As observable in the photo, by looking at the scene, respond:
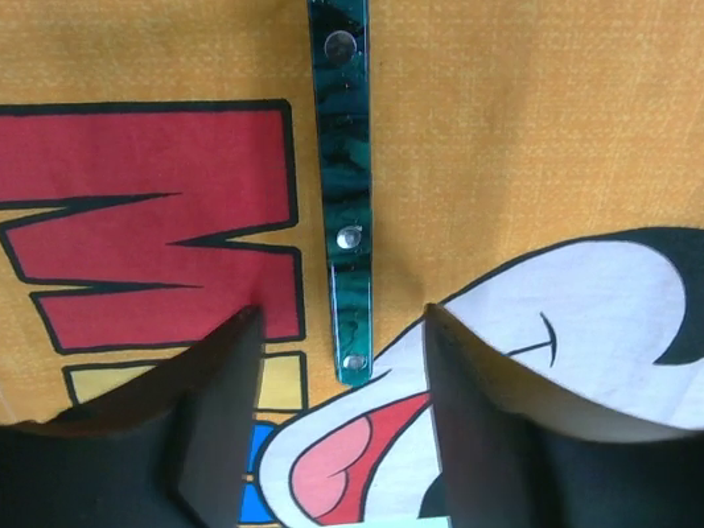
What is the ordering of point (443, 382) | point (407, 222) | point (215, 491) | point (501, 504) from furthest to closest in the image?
point (407, 222) → point (443, 382) → point (215, 491) → point (501, 504)

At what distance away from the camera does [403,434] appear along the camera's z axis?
191 millimetres

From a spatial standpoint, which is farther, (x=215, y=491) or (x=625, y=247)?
(x=625, y=247)

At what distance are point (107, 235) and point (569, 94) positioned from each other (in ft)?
0.392

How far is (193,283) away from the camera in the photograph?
5.60 inches

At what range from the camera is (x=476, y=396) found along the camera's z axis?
87 millimetres

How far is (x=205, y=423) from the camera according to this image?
8.7 centimetres

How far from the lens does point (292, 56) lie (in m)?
0.110

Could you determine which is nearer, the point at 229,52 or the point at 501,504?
the point at 501,504

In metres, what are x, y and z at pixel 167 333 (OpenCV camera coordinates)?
(-0.055, 0.021, 0.151)

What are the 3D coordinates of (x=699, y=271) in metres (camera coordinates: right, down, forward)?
(0.104, 0.002, 0.156)

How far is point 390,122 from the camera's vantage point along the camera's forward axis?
12.2 centimetres

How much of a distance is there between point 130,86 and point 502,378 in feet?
0.319

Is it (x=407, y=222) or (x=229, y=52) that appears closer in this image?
(x=229, y=52)

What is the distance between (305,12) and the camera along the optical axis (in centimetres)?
10.5

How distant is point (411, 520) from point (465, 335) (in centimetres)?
14.5

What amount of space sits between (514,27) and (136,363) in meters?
0.139

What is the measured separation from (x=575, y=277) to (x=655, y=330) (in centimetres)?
4.0

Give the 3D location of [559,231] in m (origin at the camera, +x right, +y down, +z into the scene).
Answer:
(0.058, -0.009, 0.145)

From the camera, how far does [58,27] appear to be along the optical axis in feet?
0.334

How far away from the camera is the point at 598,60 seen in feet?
0.386

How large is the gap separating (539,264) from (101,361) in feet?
0.440

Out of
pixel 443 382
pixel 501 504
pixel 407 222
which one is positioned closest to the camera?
pixel 501 504
